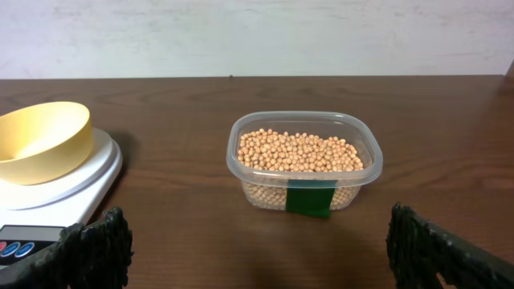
Which edge of the dark green label at (309,199), left or right as the camera sees it, should a person grab to hold it at the end nearest the gripper? -> left
Suppose the scale at (43,207) moved straight down the image without any sideways drift. Would it end up in the right half of the frame? -> no
If a grasp were aimed at the exact centre of this view, on which side of the gripper would the bowl at (45,129) be, left or right? -> left
